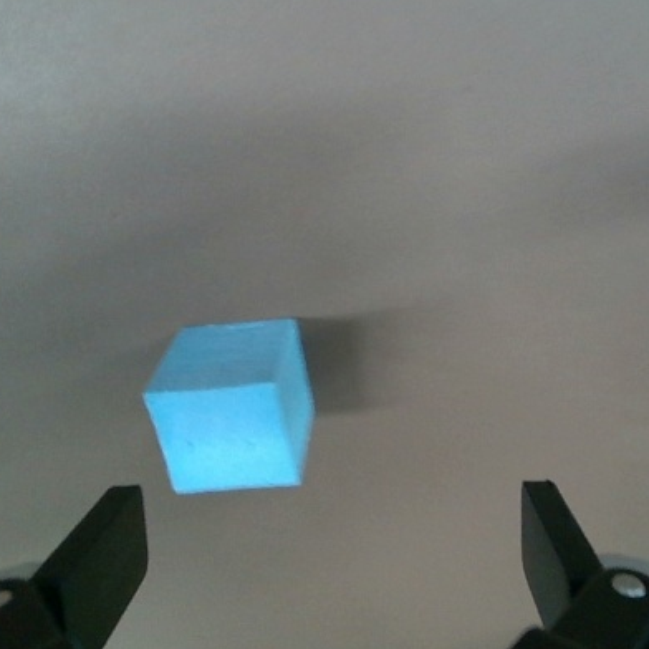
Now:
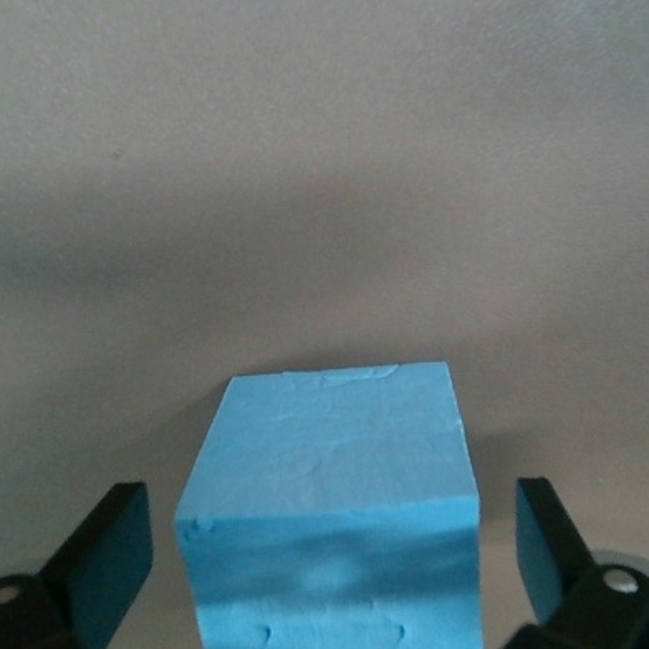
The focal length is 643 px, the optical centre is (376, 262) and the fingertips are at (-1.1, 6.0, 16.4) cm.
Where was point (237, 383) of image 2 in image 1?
[184, 327]
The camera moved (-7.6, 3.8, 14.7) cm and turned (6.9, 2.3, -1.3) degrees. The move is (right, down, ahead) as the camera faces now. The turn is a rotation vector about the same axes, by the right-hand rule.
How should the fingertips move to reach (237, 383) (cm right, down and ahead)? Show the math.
Same point in image 1: (184, 327)
Lens distortion: small
Without the rotation = (184, 327) rotated by (-6.9, -2.3, 1.3) degrees = (149, 403)
Shift in x = 149 - 237 = -88 px
Pixels from centre = 149 - 376 = -227 px
Depth = (focal length · move right - pixels from centre · move ahead) / shift = (643 · (-7.6) - (-227) · 14.7) / (-88) = (-4886.8 - (-3336.9)) / (-88) = -1549.9 / (-88) = 17.6 cm
Right of the camera = (x - centre x) · depth / focal length = (237 - 376) · 17.6 / 643 = -3.8 cm
Down from the camera = (y - centre y) · depth / focal length = (383 - 262) · 17.6 / 643 = 3.3 cm
From the fingertips = (right, down, depth) - fingertips = (-3.8, 3.3, 17.6) - (-1.1, 6.0, 16.4) = (-2.7, -2.7, 1.2) cm
If I closed now, would that point be between the fingertips? no
